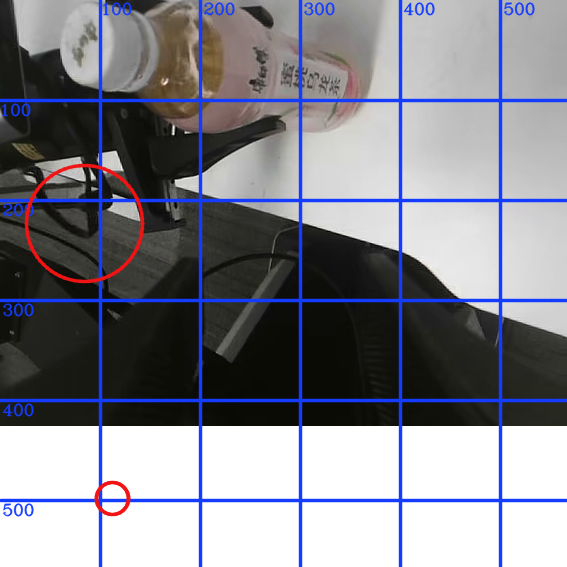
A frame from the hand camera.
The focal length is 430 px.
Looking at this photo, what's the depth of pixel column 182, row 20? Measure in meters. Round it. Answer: approx. 0.17 m
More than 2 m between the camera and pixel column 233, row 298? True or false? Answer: false
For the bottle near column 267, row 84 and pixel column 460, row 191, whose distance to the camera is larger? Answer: pixel column 460, row 191
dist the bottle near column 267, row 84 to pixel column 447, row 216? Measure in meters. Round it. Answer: approx. 0.18 m
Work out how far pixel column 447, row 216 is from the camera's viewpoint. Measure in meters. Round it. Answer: approx. 0.31 m
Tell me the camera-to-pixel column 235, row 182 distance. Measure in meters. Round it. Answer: approx. 0.39 m
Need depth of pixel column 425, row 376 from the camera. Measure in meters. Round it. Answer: approx. 0.07 m
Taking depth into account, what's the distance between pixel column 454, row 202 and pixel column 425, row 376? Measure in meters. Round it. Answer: approx. 0.26 m
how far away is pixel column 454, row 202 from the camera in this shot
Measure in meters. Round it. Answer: approx. 0.31 m
